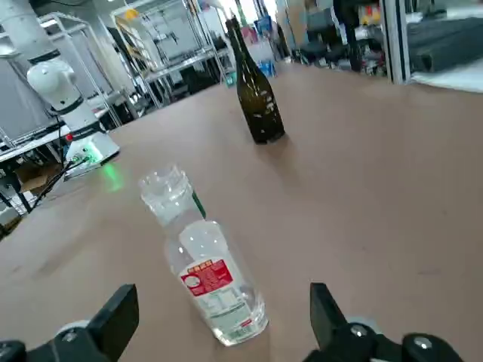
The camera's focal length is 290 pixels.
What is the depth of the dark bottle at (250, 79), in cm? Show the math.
Physical span ≈ 29.1 cm
Edge pixels: (230, 19), (271, 142)
Apparent span = √((271 − 230)² + (142 − 19)²) = 130 px
Depth = focal length × physical span ÷ apparent span = 290 × 29.1 ÷ 130 = 64.9 cm
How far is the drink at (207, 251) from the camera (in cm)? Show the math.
Physical span ≈ 5.4 cm
Edge pixels: (174, 273), (227, 238)
Apparent span = √((227 − 174)² + (273 − 238)²) = 64 px
Depth = focal length × physical span ÷ apparent span = 290 × 5.4 ÷ 64 = 24.5 cm
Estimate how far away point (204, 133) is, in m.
1.016
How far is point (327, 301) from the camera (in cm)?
13.0
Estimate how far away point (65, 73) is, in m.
1.016
